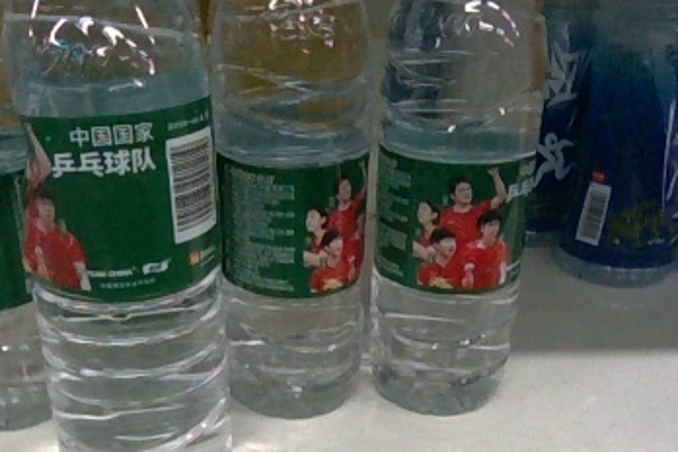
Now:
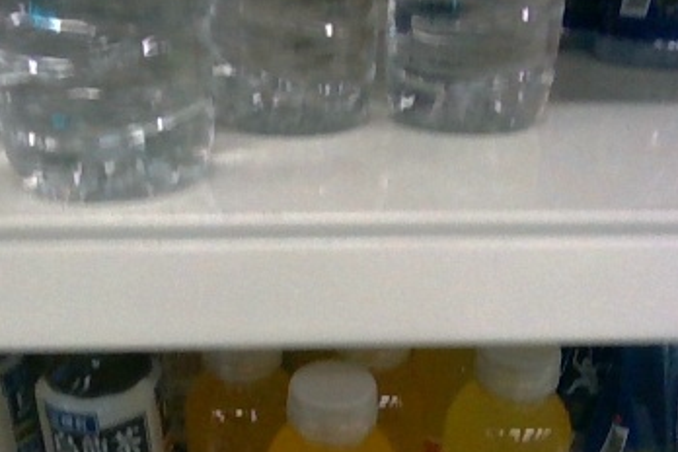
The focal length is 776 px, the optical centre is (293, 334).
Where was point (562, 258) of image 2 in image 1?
out of view
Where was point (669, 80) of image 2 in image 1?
[616, 306]
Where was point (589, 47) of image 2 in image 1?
[553, 247]
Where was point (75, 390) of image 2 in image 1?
out of view
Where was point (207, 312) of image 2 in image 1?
out of view
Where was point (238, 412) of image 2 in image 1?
out of view
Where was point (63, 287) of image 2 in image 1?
out of view
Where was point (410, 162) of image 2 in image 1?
out of view
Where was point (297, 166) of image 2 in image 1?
out of view
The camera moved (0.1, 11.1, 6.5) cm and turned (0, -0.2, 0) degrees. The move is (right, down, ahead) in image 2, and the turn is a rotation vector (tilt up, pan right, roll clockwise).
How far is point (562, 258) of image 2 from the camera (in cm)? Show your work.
Match in image 1: out of view, so can't triangulate
Estimated depth ≈ 21.2 cm
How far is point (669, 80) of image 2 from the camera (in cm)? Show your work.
Match in image 1: (616, 306)
Lens distortion: small
Corrected for the turn = (616, 306) rotated by (0, 0.2, 0) degrees = (619, 306)
Parallax in y = 306 − 80 = 226 px
Pixels from centre = 306 − 334 = -28 px
Depth = (focal length × move down − pixels from centre × move ahead) ÷ parallax = (776 × 11.1 − (-28) × 6.5) ÷ 226 = (8613.6 − (-182)) ÷ 226 = 8795.6 ÷ 226 = 38.9 cm
